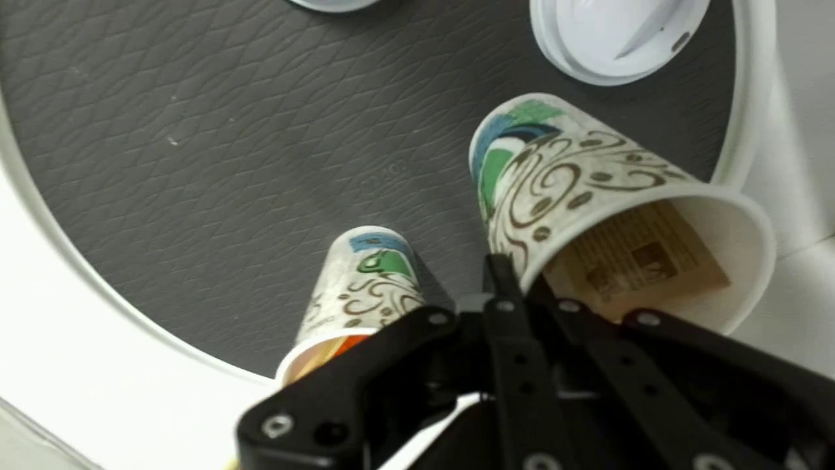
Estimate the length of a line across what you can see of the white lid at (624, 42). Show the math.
Real size ≈ 7.6 cm
Edge pixels: (537, 42), (685, 42)
Size in the image = 685 - 537 = 148 px
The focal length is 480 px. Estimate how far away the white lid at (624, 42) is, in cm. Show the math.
Depth = focal length × real size / size in the image = 480 × 7.6 / 148 = 24.6 cm
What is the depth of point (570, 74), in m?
0.27
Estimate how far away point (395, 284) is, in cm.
26.2
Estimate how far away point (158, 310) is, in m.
0.35
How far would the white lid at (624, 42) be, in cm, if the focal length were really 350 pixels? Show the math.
Depth = focal length × real size / size in the image = 350 × 7.6 / 148 = 18.0 cm
